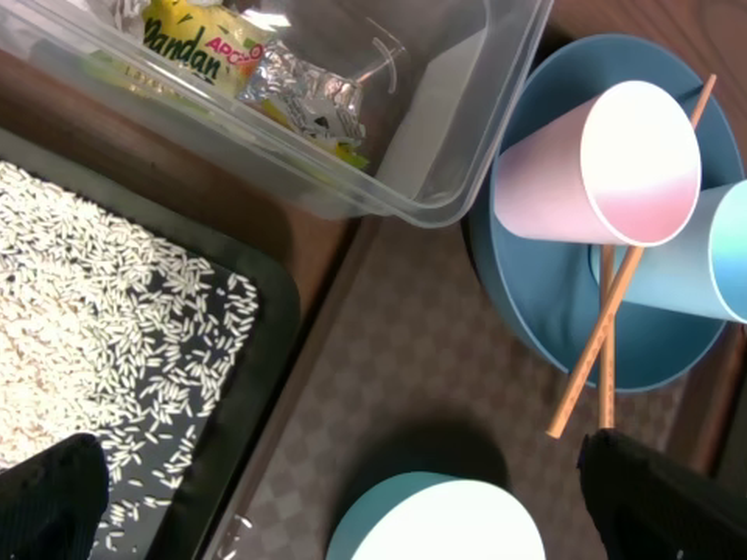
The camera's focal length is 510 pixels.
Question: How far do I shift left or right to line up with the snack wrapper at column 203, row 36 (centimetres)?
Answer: left by 6.3

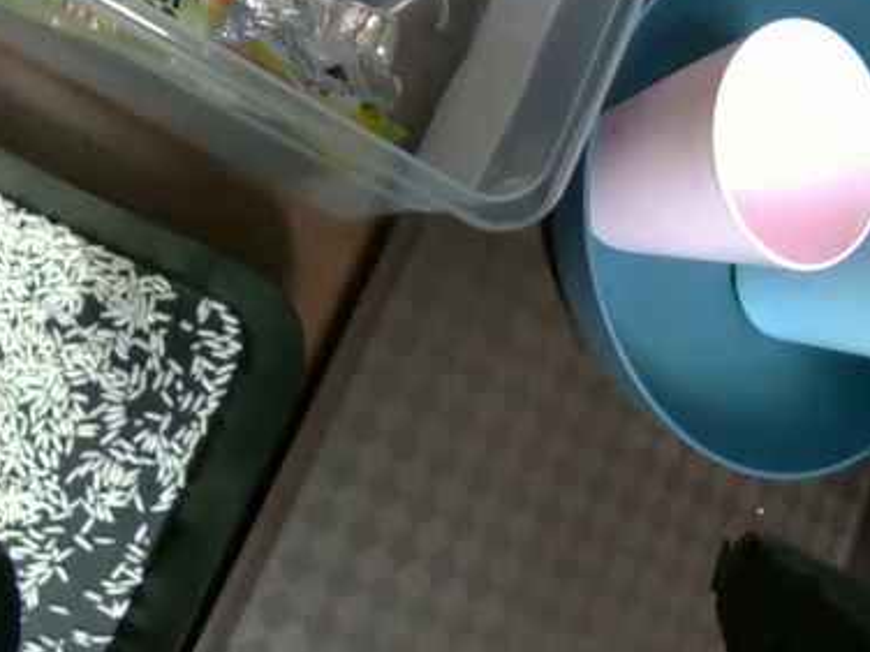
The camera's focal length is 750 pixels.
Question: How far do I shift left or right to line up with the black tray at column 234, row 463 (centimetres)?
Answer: left by 4.2

